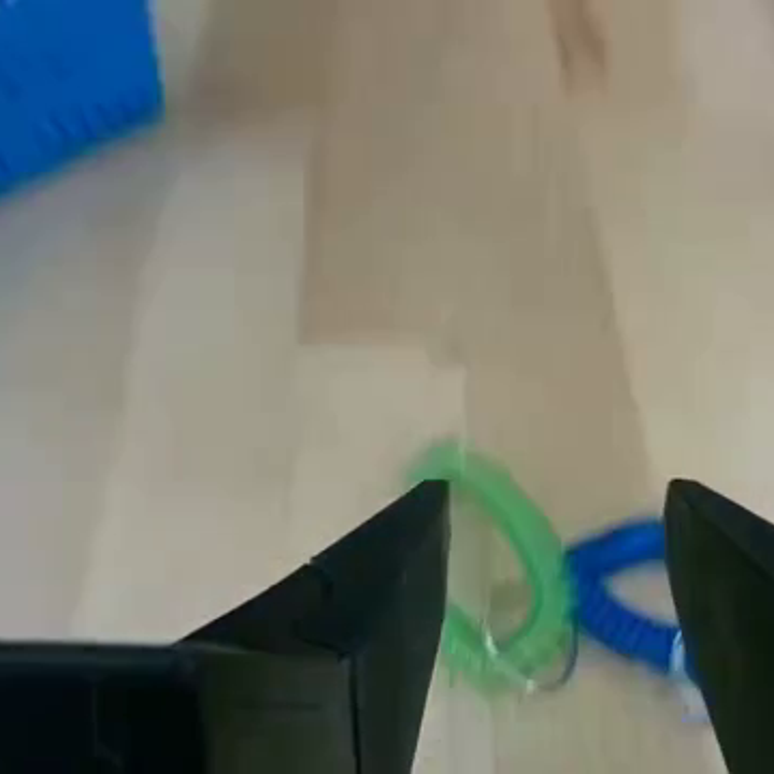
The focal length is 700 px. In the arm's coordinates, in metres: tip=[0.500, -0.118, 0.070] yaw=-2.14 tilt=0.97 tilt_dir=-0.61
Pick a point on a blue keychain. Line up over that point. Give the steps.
Blue keychain: pixel (626, 605)
Spot straight below the gripper: (512, 637)
Offset right in the picture ≈ 0.027 m
Offset up in the picture ≈ 0.006 m
Picture right, in the arm's axes = (cos(yaw), sin(yaw)) = (cos(-2.14), sin(-2.14)) = (-0.539, -0.842)
Picture up, in the arm's axes = (-sin(yaw), cos(yaw)) = (0.842, -0.539)
Move = offset right · picture right + offset up · picture up = 0.027 · (-0.539, -0.842) + 0.006 · (0.842, -0.539) = (-0.010, -0.026) m
Target = tip + move = (0.500, -0.118) + (-0.010, -0.026) = (0.490, -0.144) m
Length of the move = √((-0.010)² + (-0.026)²) = 0.028 m
Lined up before moving (within 0.02 m)? 0.028 ≥ 0.02, so no
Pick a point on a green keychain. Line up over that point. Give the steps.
Green keychain: pixel (493, 568)
Spot straight below the gripper: (512, 637)
Offset right in the picture ≈ -0.004 m
Offset up in the picture ≈ 0.016 m
Picture right, in the arm's axes = (cos(yaw), sin(yaw)) = (cos(-2.14), sin(-2.14)) = (-0.539, -0.842)
Picture up, in the arm's axes = (-sin(yaw), cos(yaw)) = (0.842, -0.539)
Move = offset right · picture right + offset up · picture up = -0.004 · (-0.539, -0.842) + 0.016 · (0.842, -0.539) = (0.016, -0.005) m
Target = tip + move = (0.500, -0.118) + (0.016, -0.005) = (0.516, -0.123) m
Length of the move = √(0.016² + (-0.005)²) = 0.017 m
Lined up before moving (within 0.02 m)? 0.017 < 0.02, so yes
